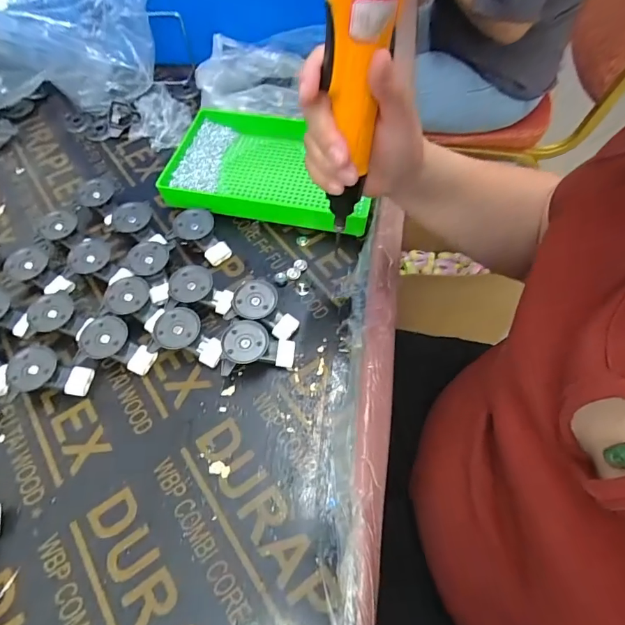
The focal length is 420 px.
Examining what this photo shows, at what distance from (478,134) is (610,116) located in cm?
27.4

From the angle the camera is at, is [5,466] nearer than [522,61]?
Yes

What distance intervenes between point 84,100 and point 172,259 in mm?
326

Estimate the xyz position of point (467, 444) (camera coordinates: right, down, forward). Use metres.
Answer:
(0.123, 0.105, 0.335)

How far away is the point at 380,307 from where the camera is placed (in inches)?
16.78

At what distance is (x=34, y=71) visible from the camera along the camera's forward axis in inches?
23.69

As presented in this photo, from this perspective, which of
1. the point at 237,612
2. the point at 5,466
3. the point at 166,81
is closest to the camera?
the point at 237,612

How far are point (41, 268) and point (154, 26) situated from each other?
431 millimetres

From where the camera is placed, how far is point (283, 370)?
39.8cm

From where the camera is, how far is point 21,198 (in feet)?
1.756

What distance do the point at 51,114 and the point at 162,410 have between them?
1.688ft

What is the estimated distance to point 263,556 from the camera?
322 millimetres

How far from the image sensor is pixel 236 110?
545 millimetres

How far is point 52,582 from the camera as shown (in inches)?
12.47

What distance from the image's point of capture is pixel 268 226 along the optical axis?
49.2 cm

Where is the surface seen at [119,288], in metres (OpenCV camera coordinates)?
(-0.193, -0.024, 0.421)

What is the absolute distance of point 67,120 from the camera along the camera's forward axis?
1.993 ft

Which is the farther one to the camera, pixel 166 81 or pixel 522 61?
pixel 522 61

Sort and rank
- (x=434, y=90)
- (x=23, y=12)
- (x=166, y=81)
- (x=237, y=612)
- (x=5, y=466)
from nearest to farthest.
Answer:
(x=237, y=612)
(x=5, y=466)
(x=23, y=12)
(x=166, y=81)
(x=434, y=90)

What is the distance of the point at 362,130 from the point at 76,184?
1.380ft

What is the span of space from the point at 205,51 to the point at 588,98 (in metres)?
0.857

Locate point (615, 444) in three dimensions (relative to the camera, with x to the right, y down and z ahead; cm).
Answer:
(15.5, 6.7, 21.5)

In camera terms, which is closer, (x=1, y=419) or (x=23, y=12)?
(x=1, y=419)
